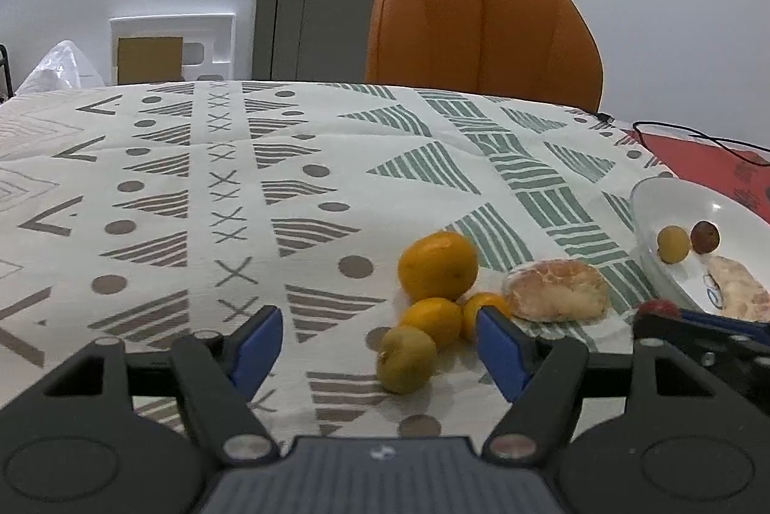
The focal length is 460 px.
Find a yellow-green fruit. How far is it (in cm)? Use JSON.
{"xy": [407, 353], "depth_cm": 17.1}
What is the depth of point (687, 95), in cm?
84.2
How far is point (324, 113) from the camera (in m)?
0.377
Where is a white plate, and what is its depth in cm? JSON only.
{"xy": [661, 202], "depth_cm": 30.2}
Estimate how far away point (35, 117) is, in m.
0.313
